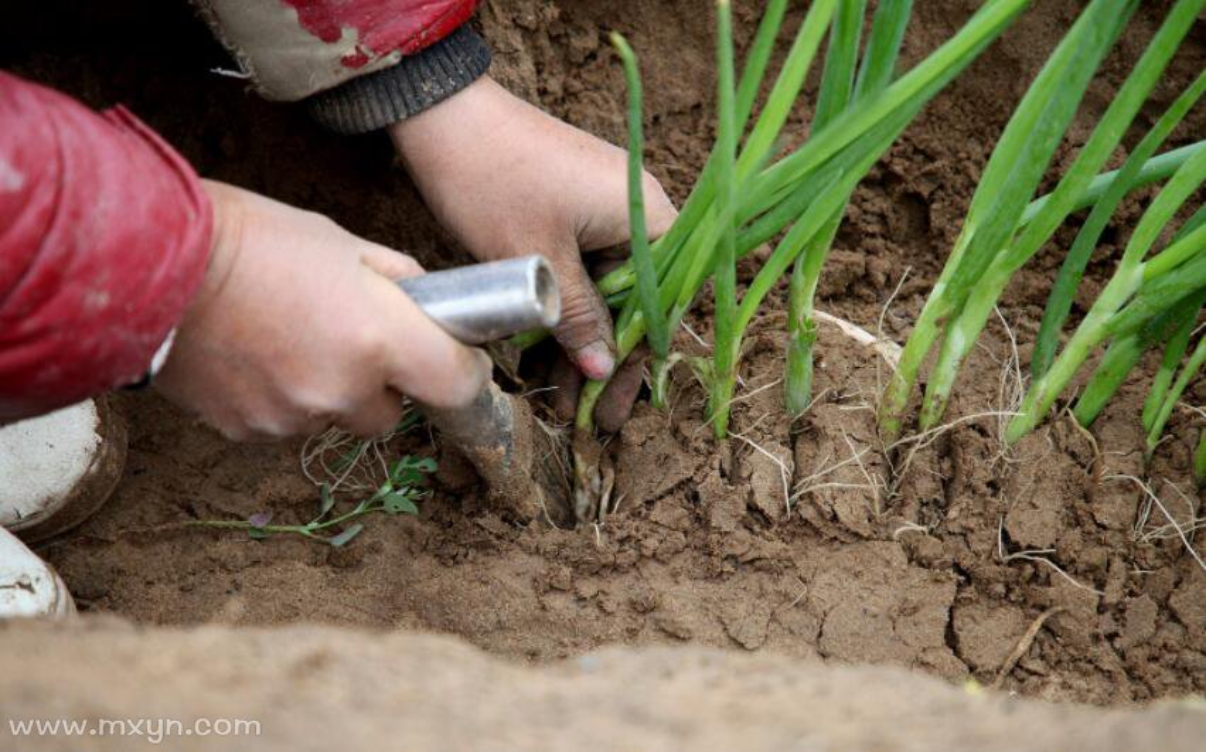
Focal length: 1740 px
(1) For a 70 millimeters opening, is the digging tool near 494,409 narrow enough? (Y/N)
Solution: Y
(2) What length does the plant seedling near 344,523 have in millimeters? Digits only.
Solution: 93
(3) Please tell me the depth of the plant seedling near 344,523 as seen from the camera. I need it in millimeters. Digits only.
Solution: 651
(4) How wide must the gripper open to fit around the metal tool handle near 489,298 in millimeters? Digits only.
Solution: 24
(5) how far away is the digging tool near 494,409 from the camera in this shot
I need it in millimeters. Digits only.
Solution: 619
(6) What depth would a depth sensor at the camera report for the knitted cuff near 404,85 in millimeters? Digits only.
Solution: 626
